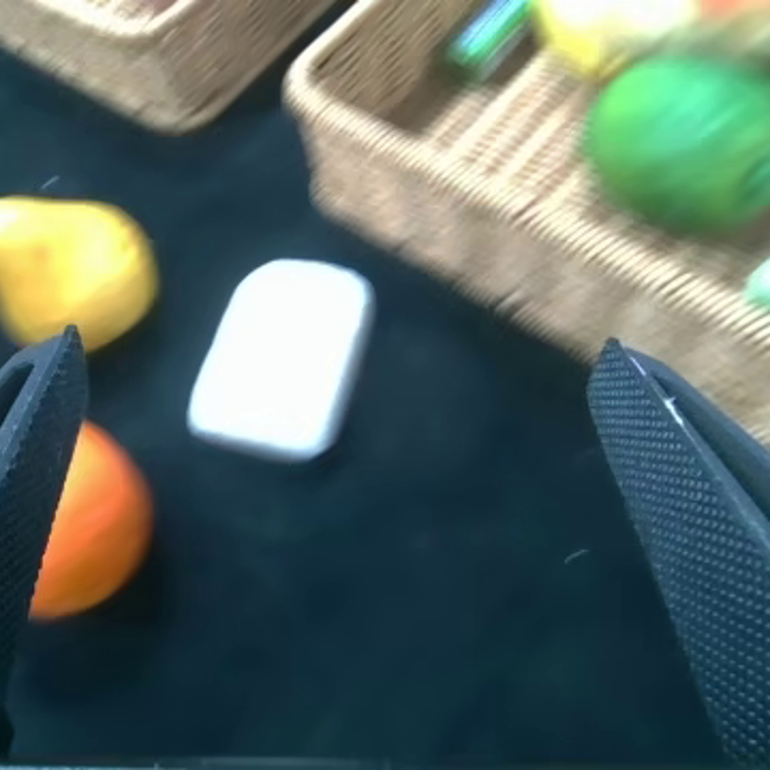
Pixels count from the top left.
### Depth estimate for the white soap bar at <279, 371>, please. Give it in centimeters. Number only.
29.6

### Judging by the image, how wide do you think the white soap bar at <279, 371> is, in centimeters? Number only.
6.4

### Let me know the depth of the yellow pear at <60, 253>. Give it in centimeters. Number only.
30.5

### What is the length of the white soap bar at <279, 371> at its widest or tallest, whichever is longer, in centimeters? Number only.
9.2

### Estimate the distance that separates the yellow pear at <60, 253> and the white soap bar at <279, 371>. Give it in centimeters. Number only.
11.0

